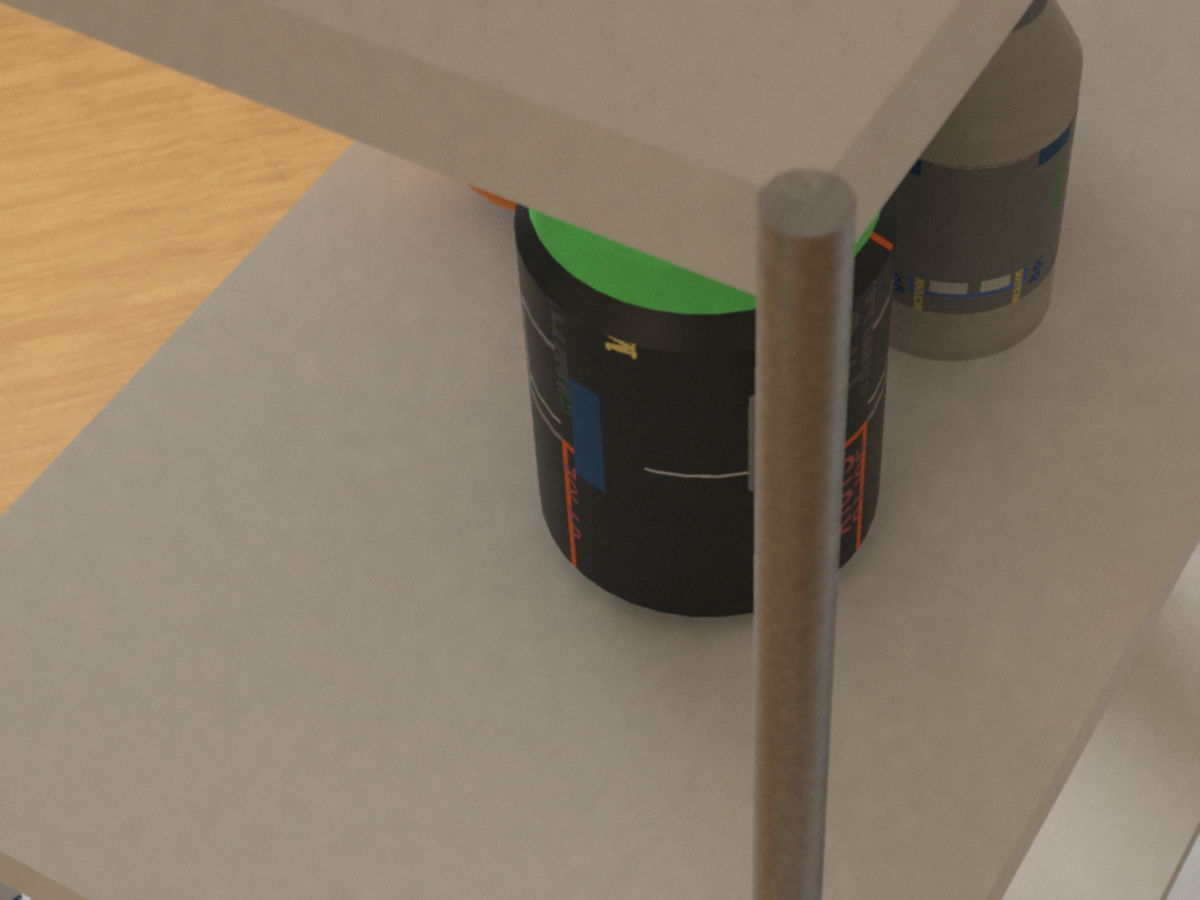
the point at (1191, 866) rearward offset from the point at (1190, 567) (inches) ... 8
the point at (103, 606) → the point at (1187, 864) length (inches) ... 25
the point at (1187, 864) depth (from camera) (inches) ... 40
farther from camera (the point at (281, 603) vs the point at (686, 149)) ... point at (281, 603)
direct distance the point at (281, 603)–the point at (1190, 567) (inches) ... 16
